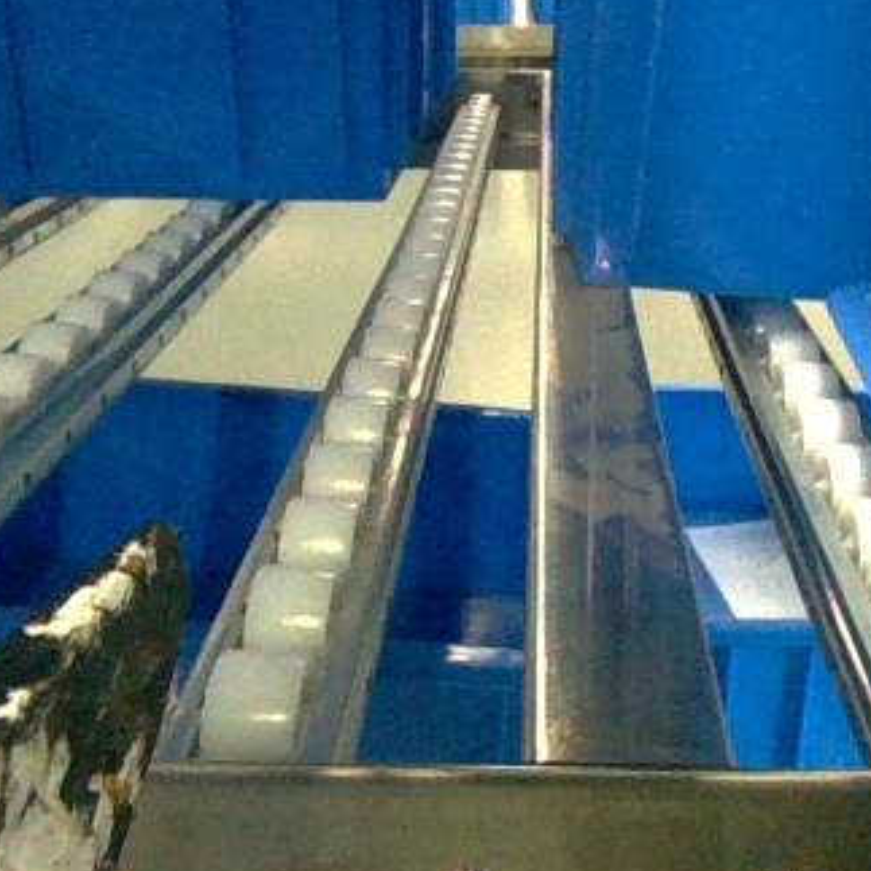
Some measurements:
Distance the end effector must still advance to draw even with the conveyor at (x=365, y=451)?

Still 22.4 cm.

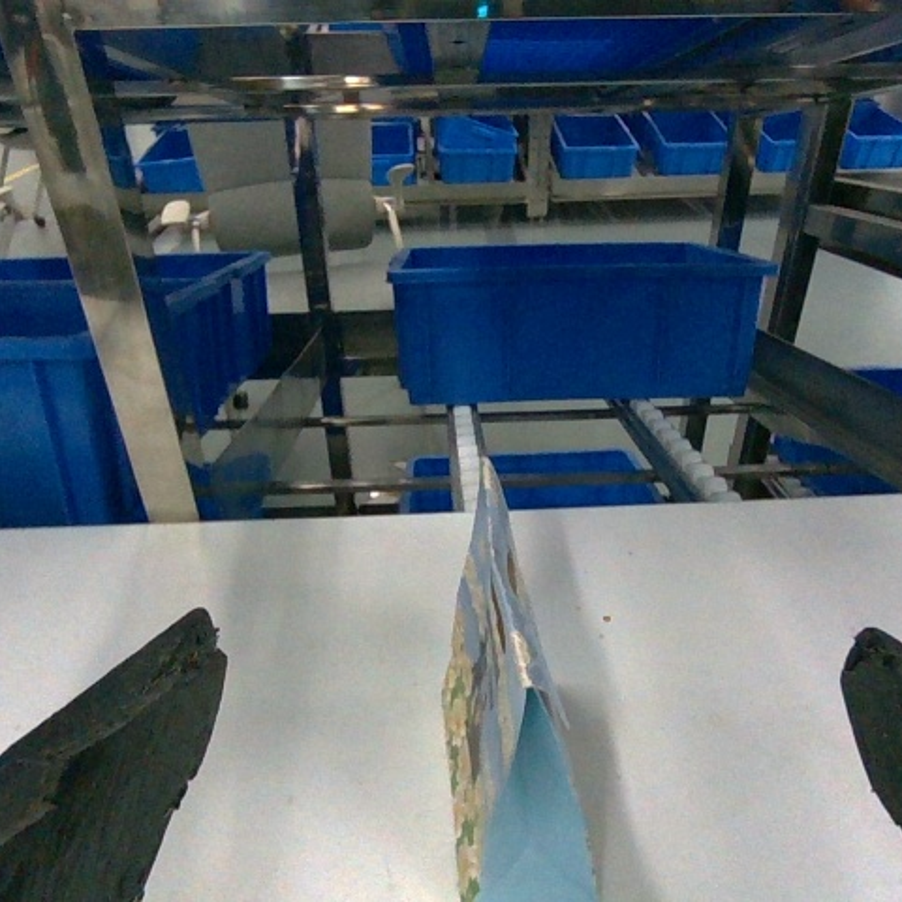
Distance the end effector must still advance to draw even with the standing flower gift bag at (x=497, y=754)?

Still 10.6 cm.

